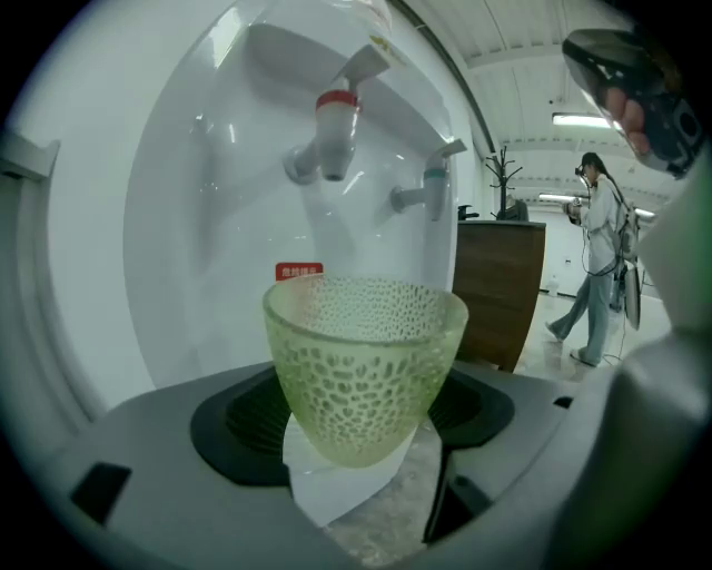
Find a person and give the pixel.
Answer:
(596, 256)

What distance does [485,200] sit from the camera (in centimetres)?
166.2

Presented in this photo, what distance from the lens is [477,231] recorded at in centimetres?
55.2

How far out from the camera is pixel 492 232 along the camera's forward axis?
0.513m

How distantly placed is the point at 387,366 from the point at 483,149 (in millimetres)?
3226

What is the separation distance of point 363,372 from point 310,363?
23mm

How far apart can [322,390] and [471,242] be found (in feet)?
2.382

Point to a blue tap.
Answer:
(428,190)

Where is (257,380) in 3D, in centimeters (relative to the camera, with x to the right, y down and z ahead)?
(-6.4, 6.2, 8.9)

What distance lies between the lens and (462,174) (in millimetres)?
995

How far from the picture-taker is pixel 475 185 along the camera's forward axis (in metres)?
1.333

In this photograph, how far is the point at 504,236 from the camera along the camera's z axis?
0.484 metres

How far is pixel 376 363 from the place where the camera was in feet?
0.208

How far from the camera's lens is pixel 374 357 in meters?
0.063

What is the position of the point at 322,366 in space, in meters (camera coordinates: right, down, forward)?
(-0.015, 0.036, 0.067)

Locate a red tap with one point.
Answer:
(332,135)
